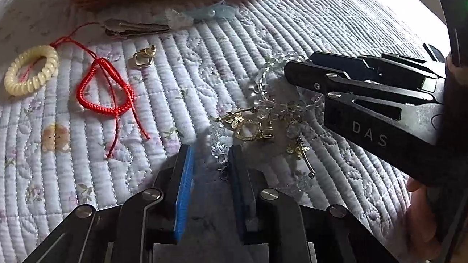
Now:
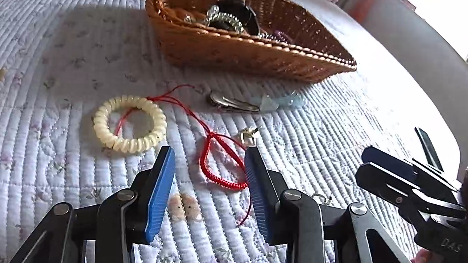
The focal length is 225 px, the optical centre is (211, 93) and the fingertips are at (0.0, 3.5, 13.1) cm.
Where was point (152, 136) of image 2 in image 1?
[39, 76]
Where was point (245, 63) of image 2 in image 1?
out of view
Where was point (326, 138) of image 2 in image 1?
[272, 49]
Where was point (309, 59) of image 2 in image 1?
out of view
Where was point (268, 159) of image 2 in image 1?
[168, 78]
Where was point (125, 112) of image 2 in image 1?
[32, 63]
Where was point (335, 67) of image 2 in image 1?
out of view
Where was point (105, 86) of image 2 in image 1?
[22, 47]
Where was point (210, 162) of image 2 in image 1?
[91, 90]
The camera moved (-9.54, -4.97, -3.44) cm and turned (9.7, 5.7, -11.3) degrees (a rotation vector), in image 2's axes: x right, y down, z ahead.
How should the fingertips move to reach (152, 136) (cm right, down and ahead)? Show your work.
Match in image 1: (39, 76)
Lens distortion: too large to triangulate
Depth ≈ 15.5 cm
Right of the camera ≈ -4.3 cm
Down from the camera ≈ 3.1 cm
Offset = (right, down, depth) - fingertips = (-4.3, 3.1, 15.5) - (0.0, 3.5, 13.1) = (-4.3, -0.4, 2.4) cm
Would closing now pinch that exact spot? no
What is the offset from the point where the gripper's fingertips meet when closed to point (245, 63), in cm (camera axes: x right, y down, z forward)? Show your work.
Match in image 1: out of view, so can't triangulate
Depth ≈ 24.1 cm
Right of the camera = (x - centre x) · depth / focal length = (245 - 211) · 24.1 / 225 = 3.6 cm
Down from the camera = (y - centre y) · depth / focal length = (63 - 93) · 24.1 / 225 = -3.2 cm
Offset = (right, down, depth) - fingertips = (3.6, -3.2, 24.1) - (0.0, 3.5, 13.1) = (3.6, -6.7, 11.0) cm
Would closing now pinch that exact spot? no
